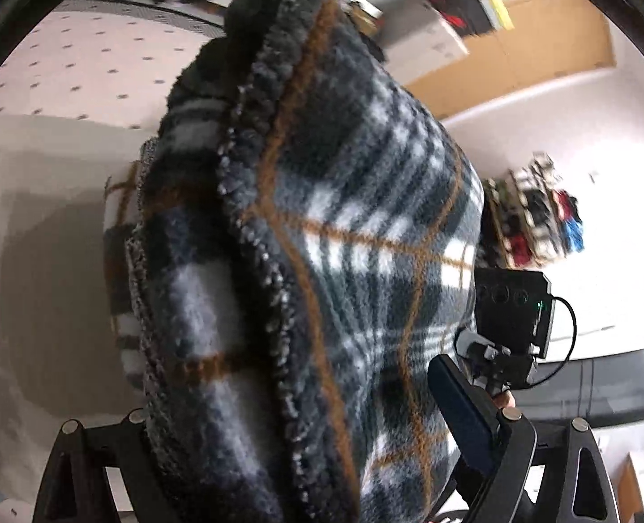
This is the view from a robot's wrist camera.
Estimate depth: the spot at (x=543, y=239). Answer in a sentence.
It's roughly 113.2 cm from the lens.
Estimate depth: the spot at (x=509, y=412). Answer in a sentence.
It's roughly 7.0 cm from the lens.
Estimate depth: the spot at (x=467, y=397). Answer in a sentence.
It's roughly 8.3 cm from the lens.
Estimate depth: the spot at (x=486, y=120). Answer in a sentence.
It's roughly 173.8 cm from the lens.
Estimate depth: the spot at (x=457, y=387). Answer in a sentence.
It's roughly 8.9 cm from the lens.
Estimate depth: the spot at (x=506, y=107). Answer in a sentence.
It's roughly 159.8 cm from the lens.
